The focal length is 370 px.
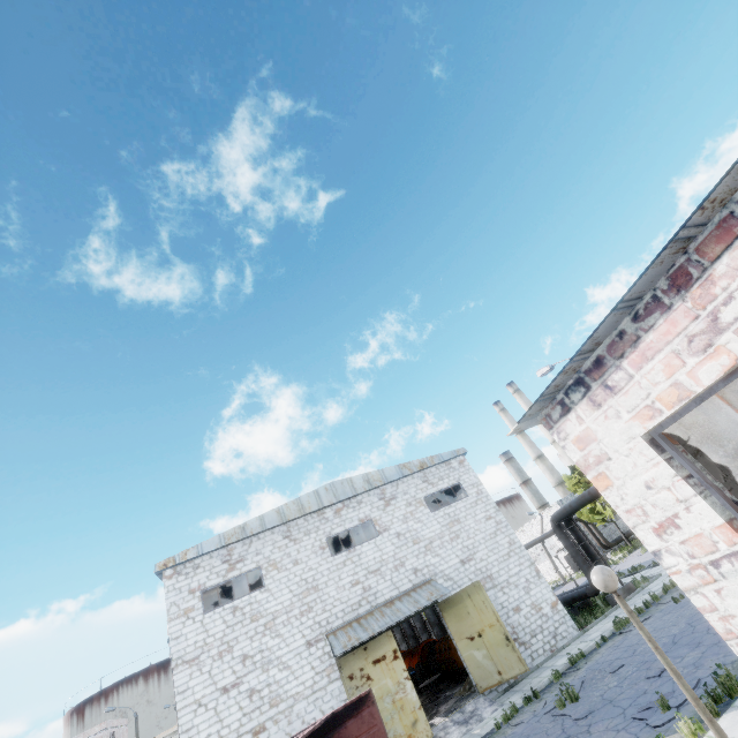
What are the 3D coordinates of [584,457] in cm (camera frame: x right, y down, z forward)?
(207, 85, 355)

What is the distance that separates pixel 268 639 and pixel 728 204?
21126mm

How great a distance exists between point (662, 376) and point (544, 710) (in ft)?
51.1

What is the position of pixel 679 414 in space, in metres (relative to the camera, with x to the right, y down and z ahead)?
(2.40, 0.35, 2.85)

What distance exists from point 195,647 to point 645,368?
20.8 meters

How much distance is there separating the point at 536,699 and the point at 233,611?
522 inches

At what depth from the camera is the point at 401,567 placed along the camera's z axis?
20.0 meters

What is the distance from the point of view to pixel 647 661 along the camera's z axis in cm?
1180

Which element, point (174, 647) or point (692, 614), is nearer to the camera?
point (692, 614)

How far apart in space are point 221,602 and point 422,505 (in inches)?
613

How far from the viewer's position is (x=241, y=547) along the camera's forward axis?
1934cm

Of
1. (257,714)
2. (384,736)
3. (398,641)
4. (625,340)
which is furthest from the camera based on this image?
(398,641)

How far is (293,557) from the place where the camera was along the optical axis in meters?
19.4

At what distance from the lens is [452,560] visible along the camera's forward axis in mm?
20656

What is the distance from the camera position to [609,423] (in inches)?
128

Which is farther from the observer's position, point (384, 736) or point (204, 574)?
point (204, 574)

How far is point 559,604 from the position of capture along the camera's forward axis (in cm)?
2008

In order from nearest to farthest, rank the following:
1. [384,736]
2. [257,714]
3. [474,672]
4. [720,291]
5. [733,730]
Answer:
1. [720,291]
2. [733,730]
3. [384,736]
4. [257,714]
5. [474,672]

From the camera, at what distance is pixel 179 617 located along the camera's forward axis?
1700 centimetres

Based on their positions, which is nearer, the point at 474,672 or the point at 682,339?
the point at 682,339

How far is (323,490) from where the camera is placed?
2178 cm

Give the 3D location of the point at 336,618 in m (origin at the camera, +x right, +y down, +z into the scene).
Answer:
(-1.60, 12.16, 17.97)

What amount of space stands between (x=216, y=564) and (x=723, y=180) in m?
22.1
